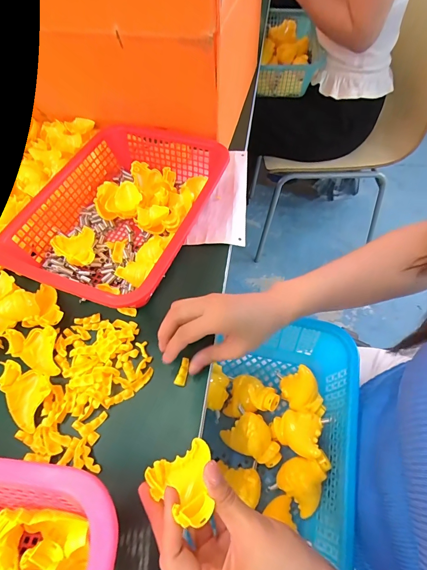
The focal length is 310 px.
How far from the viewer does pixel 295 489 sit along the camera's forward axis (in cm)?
36.3

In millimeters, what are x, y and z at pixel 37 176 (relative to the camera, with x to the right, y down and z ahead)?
(-270, -166, 487)

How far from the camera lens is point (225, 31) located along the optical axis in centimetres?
67.1

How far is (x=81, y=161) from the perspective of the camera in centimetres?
46.6

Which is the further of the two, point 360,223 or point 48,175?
point 360,223

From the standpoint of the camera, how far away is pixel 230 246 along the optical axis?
446 millimetres

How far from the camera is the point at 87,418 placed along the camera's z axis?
1.077ft

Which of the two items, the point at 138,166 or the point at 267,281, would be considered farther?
the point at 267,281

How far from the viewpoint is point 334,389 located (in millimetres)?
420

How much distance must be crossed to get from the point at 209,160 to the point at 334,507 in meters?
0.474

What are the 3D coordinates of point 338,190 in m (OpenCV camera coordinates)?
(0.562, -0.424, 1.408)

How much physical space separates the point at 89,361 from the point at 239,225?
274mm

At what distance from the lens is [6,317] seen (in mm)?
378

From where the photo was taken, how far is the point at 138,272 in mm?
397

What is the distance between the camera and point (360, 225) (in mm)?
1468

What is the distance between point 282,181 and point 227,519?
960 millimetres

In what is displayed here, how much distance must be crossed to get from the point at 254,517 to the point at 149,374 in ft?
0.570

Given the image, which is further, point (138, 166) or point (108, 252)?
point (138, 166)

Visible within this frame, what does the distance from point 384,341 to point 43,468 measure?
655 mm

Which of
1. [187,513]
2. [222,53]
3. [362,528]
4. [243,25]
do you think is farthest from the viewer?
[222,53]

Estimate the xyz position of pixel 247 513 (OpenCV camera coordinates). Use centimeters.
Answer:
(2.5, 16.7, 22.6)

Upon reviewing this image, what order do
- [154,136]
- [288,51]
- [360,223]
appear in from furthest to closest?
[360,223], [288,51], [154,136]

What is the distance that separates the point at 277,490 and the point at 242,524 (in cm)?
19.4
